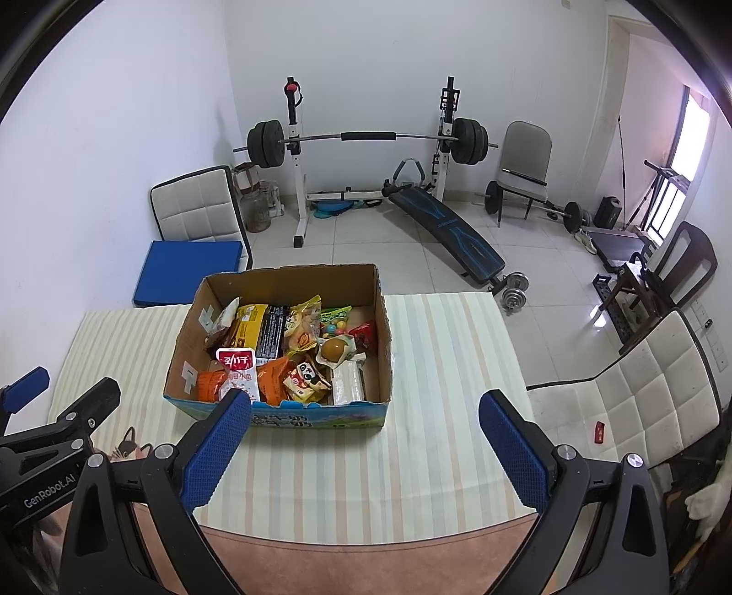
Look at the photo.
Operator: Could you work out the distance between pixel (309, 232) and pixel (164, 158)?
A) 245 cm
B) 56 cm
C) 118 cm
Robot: C) 118 cm
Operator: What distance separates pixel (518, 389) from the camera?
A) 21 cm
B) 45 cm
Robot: B) 45 cm
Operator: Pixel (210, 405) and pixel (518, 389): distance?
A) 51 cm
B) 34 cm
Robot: A) 51 cm
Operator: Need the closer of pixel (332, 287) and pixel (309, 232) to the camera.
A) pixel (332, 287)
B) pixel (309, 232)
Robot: A) pixel (332, 287)
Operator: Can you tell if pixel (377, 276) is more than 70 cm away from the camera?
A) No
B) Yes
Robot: A) No
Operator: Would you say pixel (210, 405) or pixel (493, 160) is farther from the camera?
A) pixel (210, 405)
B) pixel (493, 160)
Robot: B) pixel (493, 160)
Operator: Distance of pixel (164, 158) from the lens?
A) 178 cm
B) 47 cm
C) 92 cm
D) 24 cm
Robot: C) 92 cm
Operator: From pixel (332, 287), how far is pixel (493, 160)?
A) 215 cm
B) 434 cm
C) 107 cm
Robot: A) 215 cm
